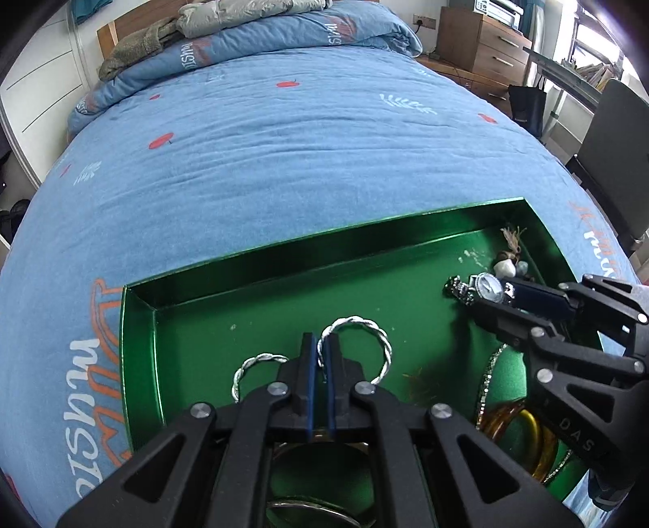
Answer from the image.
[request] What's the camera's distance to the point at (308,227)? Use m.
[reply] Around 0.17 meters.
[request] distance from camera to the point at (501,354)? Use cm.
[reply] Around 12 centimeters.
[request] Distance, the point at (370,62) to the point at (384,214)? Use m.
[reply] Around 0.65 meters.
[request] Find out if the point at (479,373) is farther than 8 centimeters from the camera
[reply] Yes.
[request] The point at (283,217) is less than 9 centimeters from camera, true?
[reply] No.
